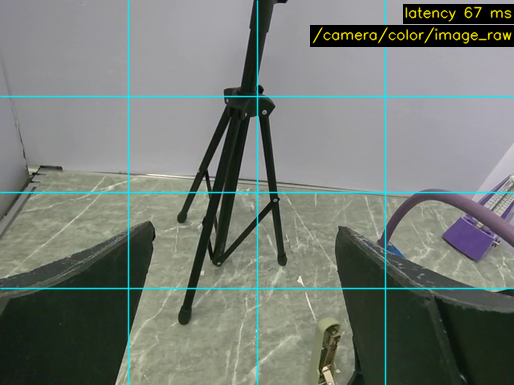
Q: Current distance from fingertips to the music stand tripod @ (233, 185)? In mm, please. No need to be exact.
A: 312 mm
